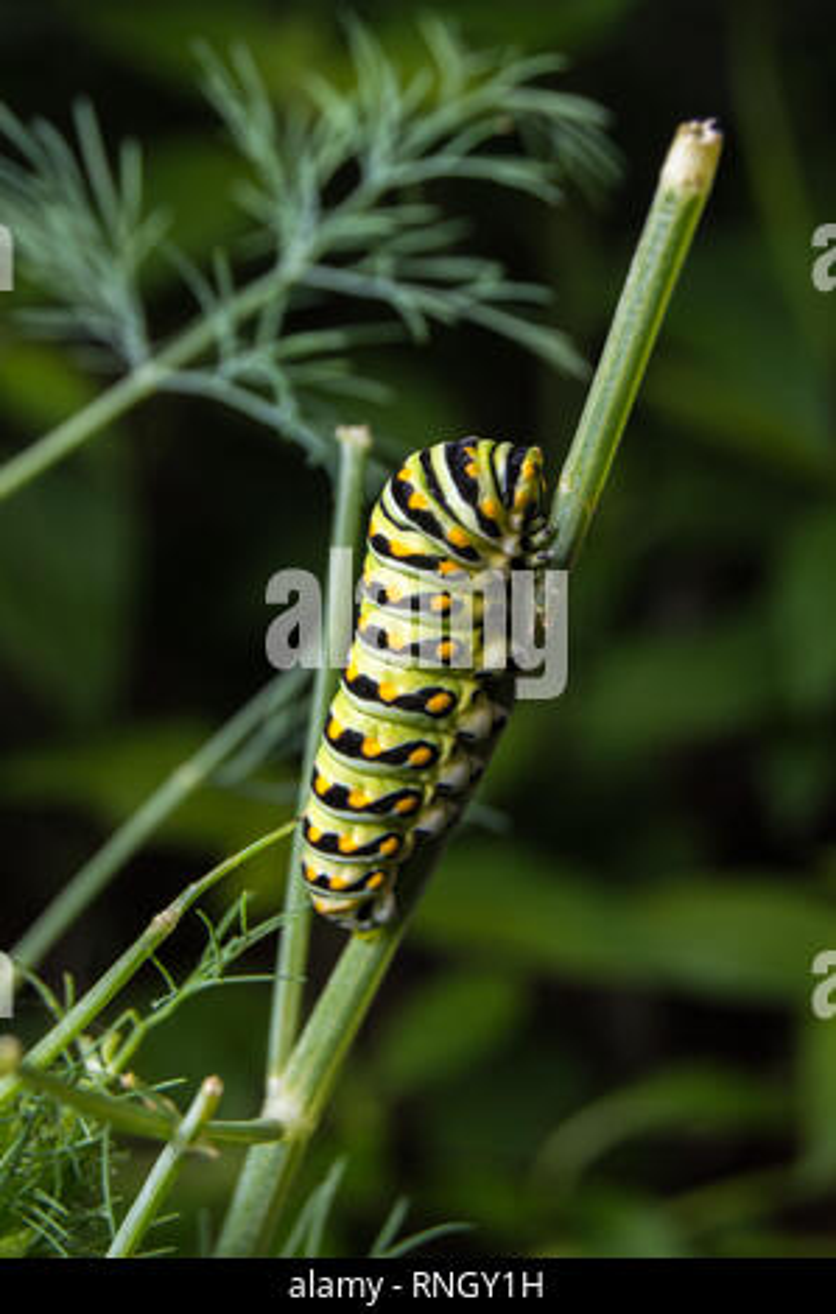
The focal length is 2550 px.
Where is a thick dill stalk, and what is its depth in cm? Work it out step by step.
Position in the image: (571, 535)
Edge pixels: (236, 1248), (714, 132)
Apparent span = √((714 - 236)² + (1248 - 132)²) = 1214 px
True span ≈ 9.5 cm
Distance from the camera = focal length · true span / apparent span = 2550 · 9.5 / 1214 = 20.0 cm
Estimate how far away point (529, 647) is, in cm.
21.5
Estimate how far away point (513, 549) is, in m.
0.221
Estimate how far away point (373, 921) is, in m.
0.216
